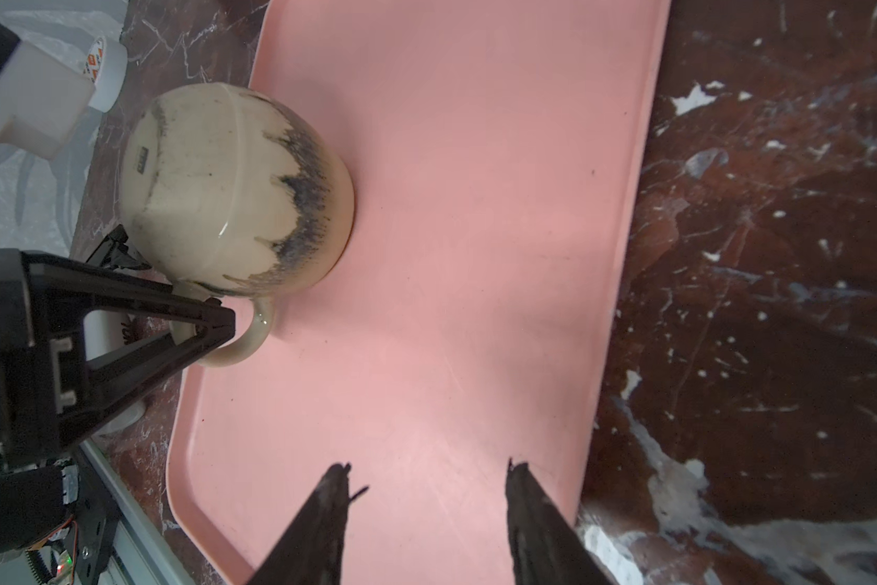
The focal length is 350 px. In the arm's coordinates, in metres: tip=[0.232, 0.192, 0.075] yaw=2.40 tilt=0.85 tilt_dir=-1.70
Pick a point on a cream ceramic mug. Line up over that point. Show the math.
Cream ceramic mug: at (235, 190)
Going straight down, the gripper lands at: (502, 435)
Offset right in the picture ~ -0.086 m
Offset up in the picture ~ 0.096 m
Picture right, in the arm's axes = (cos(yaw), sin(yaw)) = (cos(2.40), sin(2.40)) = (-0.737, 0.675)
Picture up, in the arm's axes = (-sin(yaw), cos(yaw)) = (-0.675, -0.737)
Move = offset right * picture right + offset up * picture up = -0.086 * (-0.737, 0.675) + 0.096 * (-0.675, -0.737) = (-0.001, -0.129) m
Target = tip + move = (0.232, 0.192) + (-0.001, -0.129) = (0.231, 0.063) m
Distance to move = sqrt((-0.001)**2 + (-0.129)**2) = 0.129 m
Already lined up (within 0.02 m)? 0.129 >= 0.02, so no
